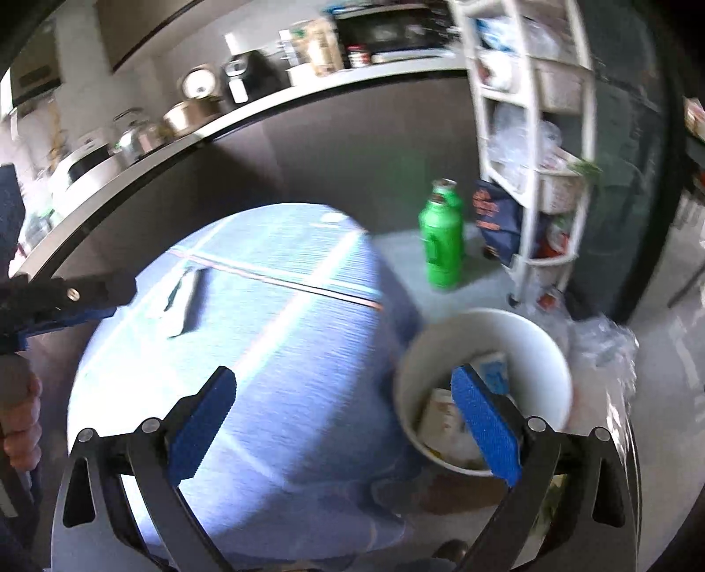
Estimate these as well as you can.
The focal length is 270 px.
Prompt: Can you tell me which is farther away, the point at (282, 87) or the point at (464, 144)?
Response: The point at (282, 87).

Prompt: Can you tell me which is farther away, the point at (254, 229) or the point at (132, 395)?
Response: The point at (254, 229).

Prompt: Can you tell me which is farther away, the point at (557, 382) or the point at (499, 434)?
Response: The point at (557, 382).

